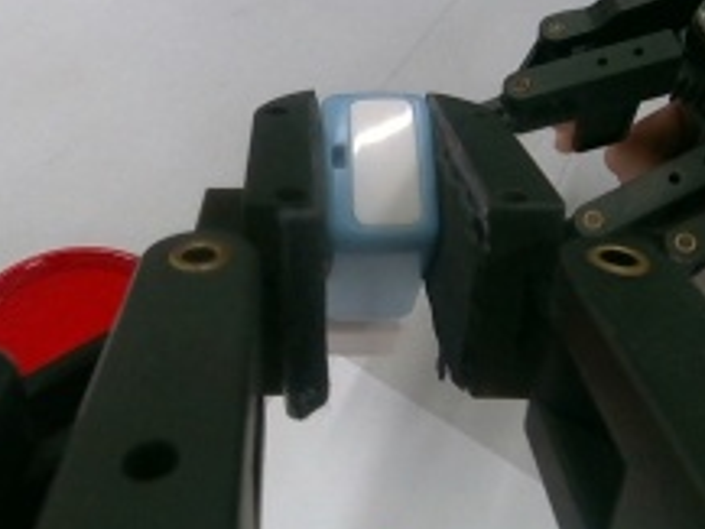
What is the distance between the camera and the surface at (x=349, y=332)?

about 12.5 centimeters

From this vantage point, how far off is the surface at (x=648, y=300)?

about 7.3 centimeters

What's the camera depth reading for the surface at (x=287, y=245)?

about 8.4 centimeters

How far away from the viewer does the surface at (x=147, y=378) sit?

about 6.1 centimeters

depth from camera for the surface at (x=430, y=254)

about 10.2 centimeters

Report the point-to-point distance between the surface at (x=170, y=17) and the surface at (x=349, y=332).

about 26.4 centimeters

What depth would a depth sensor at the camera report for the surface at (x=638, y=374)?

about 6.3 centimeters

